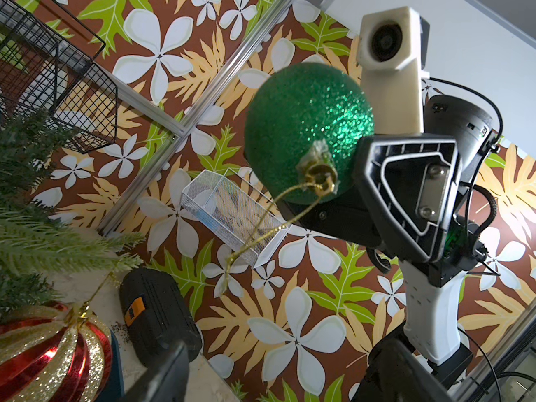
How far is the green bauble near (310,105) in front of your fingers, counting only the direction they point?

1.7 inches

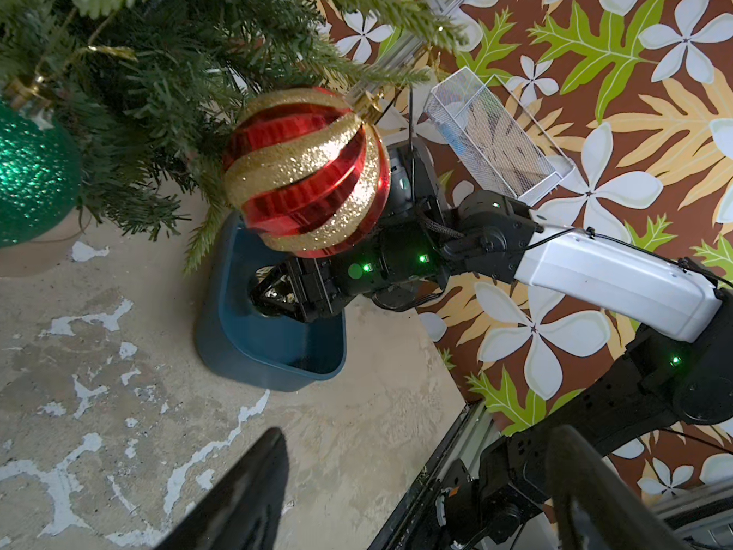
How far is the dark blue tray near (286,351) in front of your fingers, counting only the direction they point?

11.5 inches

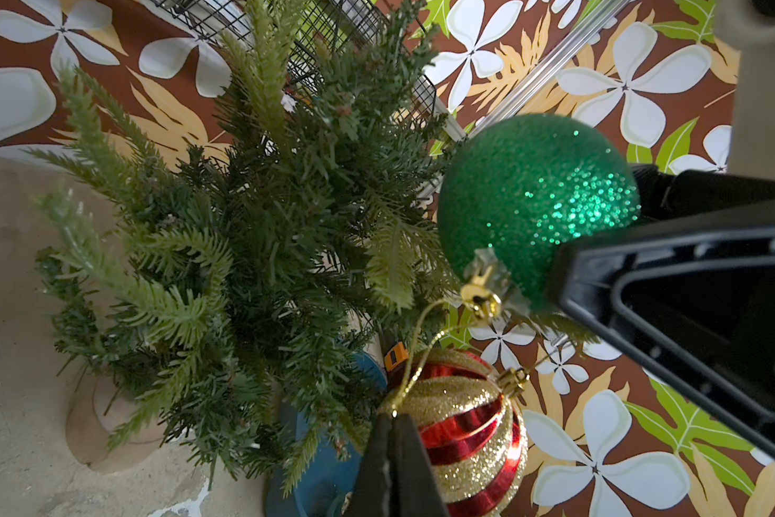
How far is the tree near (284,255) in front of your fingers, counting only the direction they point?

3.6 inches

